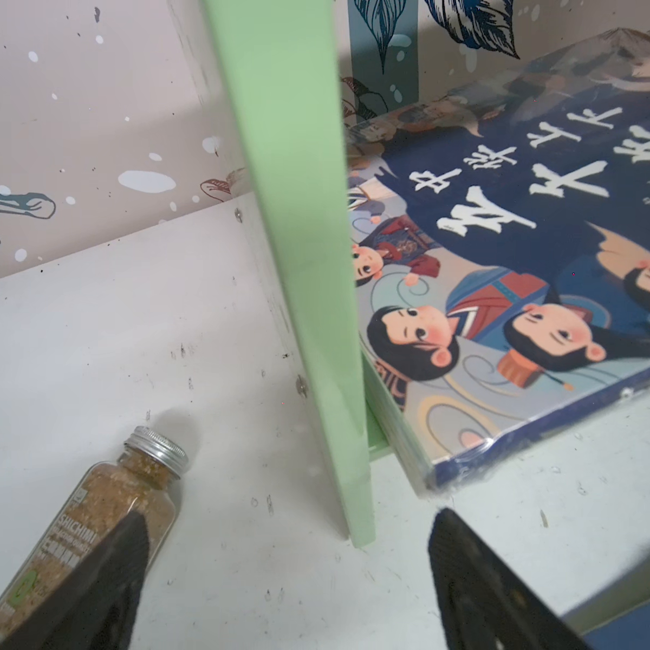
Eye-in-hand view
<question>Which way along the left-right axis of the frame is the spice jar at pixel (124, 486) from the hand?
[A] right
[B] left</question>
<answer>[B] left</answer>
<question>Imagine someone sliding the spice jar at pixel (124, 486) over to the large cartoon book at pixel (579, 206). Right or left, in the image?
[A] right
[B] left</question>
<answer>[A] right</answer>
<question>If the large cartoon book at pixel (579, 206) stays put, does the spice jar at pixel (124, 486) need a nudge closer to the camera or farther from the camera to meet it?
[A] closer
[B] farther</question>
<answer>[A] closer</answer>
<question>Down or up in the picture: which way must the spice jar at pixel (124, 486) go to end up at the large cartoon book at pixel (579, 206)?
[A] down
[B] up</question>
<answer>[B] up</answer>
